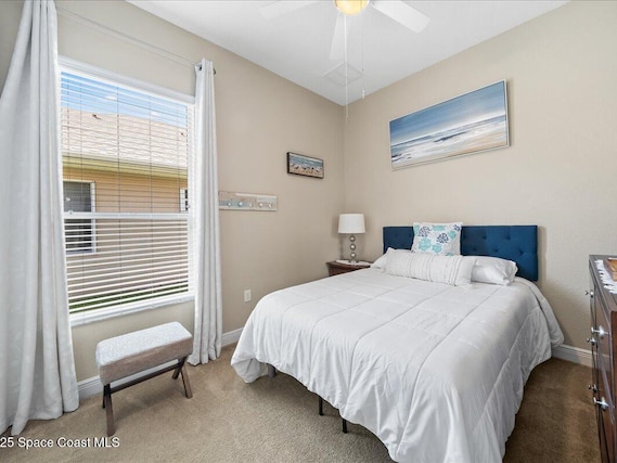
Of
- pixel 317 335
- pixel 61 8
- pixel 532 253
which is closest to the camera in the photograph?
pixel 317 335

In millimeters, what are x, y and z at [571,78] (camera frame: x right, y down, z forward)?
(2096, -1213, 1967)

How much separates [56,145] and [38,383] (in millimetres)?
1490

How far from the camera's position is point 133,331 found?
2102mm

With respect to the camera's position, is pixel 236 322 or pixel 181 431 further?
pixel 236 322

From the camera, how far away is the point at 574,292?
2007mm

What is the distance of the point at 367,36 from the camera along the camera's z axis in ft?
7.62

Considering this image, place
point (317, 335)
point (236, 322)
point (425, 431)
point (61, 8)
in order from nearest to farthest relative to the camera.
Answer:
point (425, 431) < point (317, 335) < point (61, 8) < point (236, 322)

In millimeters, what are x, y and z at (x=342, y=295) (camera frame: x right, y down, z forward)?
(248, 458, 1855)

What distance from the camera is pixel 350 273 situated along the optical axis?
8.57 ft

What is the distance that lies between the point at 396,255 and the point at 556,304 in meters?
1.35

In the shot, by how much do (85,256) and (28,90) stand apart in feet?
3.52

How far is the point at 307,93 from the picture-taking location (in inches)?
129

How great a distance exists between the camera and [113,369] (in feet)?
5.13

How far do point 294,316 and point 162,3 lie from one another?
8.37 feet

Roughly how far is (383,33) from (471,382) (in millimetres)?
2678

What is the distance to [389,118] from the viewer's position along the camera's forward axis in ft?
10.4

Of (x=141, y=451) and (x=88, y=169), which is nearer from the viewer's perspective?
(x=141, y=451)

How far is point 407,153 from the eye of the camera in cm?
298

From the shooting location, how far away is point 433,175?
280 centimetres

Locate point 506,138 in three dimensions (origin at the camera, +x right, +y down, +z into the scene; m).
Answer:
(1.80, -0.84, 2.27)

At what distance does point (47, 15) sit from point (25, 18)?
0.39ft
